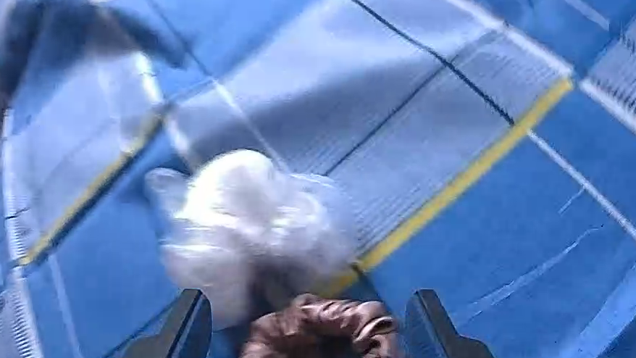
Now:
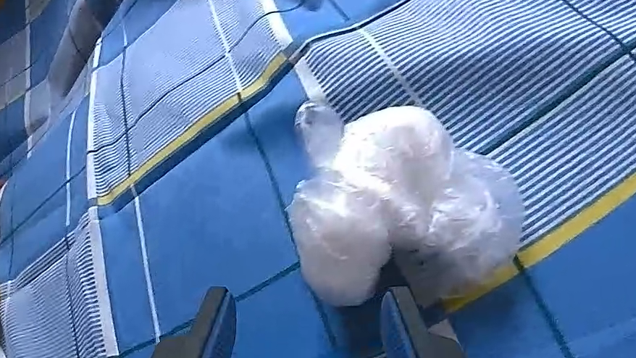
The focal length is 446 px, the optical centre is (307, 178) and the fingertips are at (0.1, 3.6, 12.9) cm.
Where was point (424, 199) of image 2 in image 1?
[264, 220]
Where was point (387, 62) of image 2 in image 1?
[237, 109]
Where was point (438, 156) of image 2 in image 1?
[268, 184]
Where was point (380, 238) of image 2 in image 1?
[238, 260]
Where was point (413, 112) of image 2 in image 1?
[244, 154]
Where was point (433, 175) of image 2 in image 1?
[267, 199]
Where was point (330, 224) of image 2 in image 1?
[193, 261]
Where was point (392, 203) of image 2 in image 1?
[240, 230]
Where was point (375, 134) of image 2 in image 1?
[215, 180]
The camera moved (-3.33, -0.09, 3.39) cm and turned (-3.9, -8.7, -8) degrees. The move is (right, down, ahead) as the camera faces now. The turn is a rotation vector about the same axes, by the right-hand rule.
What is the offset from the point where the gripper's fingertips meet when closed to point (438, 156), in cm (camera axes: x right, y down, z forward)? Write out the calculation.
Same point in image 1: (268, 184)
Lens distortion: small
Without the rotation = (268, 184) rotated by (3.9, 8.7, 8) degrees = (337, 153)
Parallax in x = 337 - 438 = -101 px
Pixels from centre = 337 - 307 = 30 px
Depth = (focal length × move right - pixels from centre × move ahead) / parallax = (446 × (-3.33) - 30 × 3.39) / (-101) = (-1485.18 - 101.7) / (-101) = -1586.88 / (-101) = 15.7 cm
Right of the camera ≈ 4.8 cm
Down from the camera ≈ -0.8 cm
Offset = (right, down, depth) - fingertips = (4.8, -0.8, 15.7) - (0.1, 3.6, 12.9) = (4.7, -4.4, 2.8) cm
Between the fingers? no
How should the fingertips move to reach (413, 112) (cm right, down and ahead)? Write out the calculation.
Same point in image 1: (244, 154)
Lens distortion: small
Without the rotation = (244, 154) rotated by (3.9, 8.7, 8) degrees = (318, 120)
Parallax in x = 318 - 413 = -95 px
Pixels from centre = 318 - 307 = 11 px
Depth = (focal length × move right - pixels from centre × move ahead) / parallax = (446 × (-3.33) - 11 × 3.39) / (-95) = (-1485.18 - 37.29) / (-95) = -1522.47 / (-95) = 16.0 cm
Right of the camera = (x - centre x) × depth / focal length = (413 - 307) × 16.0 / 446 = 3.8 cm
Down from the camera = (y - centre y) × depth / focal length = (112 - 178) × 16.0 / 446 = -2.4 cm
Offset = (right, down, depth) - fingertips = (3.8, -2.4, 16.0) - (0.1, 3.6, 12.9) = (3.7, -6.0, 3.1) cm
Between the fingers? no
